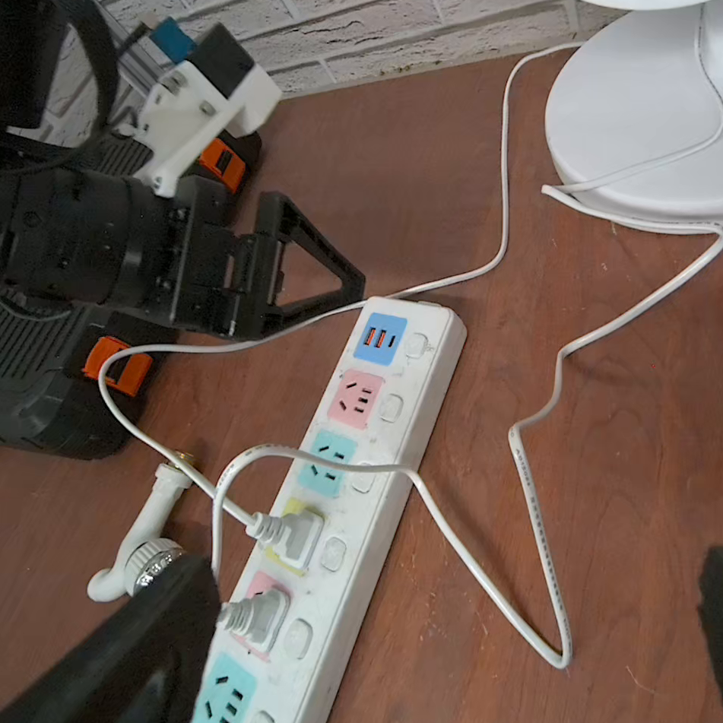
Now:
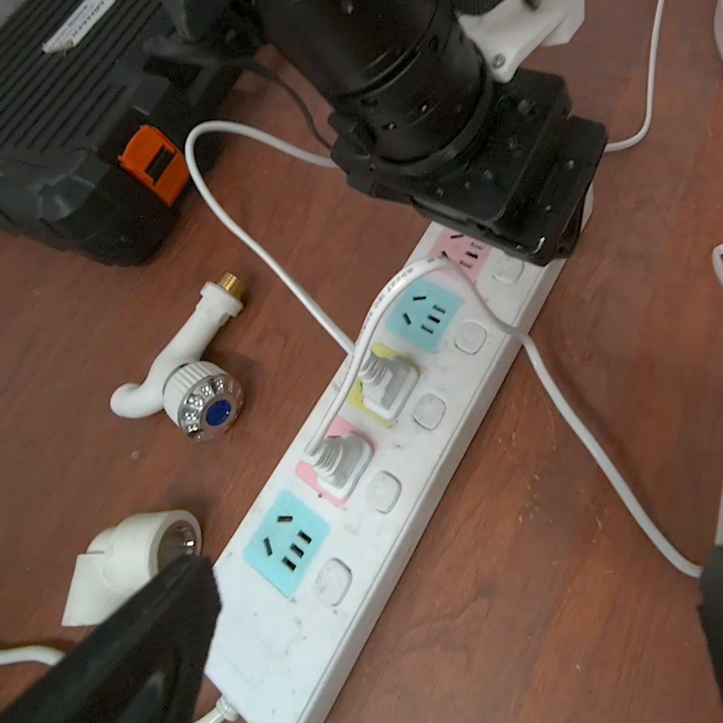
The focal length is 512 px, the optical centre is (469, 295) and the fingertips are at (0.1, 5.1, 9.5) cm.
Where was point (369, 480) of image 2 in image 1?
[286, 629]
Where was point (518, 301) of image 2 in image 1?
[399, 436]
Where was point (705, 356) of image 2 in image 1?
[562, 452]
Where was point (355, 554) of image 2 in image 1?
[277, 703]
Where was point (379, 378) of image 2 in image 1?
[278, 536]
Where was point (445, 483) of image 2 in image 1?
[361, 615]
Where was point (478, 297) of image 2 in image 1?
[368, 439]
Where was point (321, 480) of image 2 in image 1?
[245, 638]
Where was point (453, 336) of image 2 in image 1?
[350, 479]
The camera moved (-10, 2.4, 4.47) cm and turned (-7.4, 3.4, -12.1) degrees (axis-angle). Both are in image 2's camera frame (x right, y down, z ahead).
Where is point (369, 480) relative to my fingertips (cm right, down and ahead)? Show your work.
Match in image 1: (286, 629)
Lens distortion: small
With the camera's turn undone = (286, 629) rotated by (7.4, -3.4, 12.1) degrees = (208, 504)
Shift in x = 208 - 369 = -161 px
Pixels from centre = 208 - 469 = -261 px
Depth = (focal length * move right - pixels from centre * move ahead) / shift = (512 * (-10) - (-261) * 4.47) / (-161) = (-5120 - (-1166.67)) / (-161) = -3953.33 / (-161) = 24.6 cm
Right of the camera ~ -4.8 cm
Down from the camera ~ 8.2 cm
Offset = (right, down, depth) - fingertips = (-4.8, 8.2, 24.6) - (0.1, 5.1, 9.5) = (-4.9, 3.1, 15.1) cm
Between the fingers? no
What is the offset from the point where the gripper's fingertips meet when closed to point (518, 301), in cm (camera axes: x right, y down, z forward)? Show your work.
Match in image 1: (399, 436)
Lens distortion: small
With the camera's turn undone = (399, 436) rotated by (7.4, -3.4, 12.1) degrees = (349, 348)
Shift in x = 349 - 518 = -169 px
Pixels from centre = 349 - 469 = -120 px
Depth = (focal length * move right - pixels from centre * move ahead) / shift = (512 * (-10) - (-120) * 4.47) / (-169) = (-5120 - (-536.4)) / (-169) = -4583.6 / (-169) = 27.1 cm
Right of the camera = (x - centre x) * depth / focal length = (518 - 469) * 27.1 / 512 = 2.6 cm
Down from the camera = (y - centre y) * depth / focal length = (301 - 295) * 27.1 / 512 = 0.3 cm
Offset = (right, down, depth) - fingertips = (2.6, 0.3, 27.1) - (0.1, 5.1, 9.5) = (2.5, -4.8, 17.6) cm
Between the fingers? no
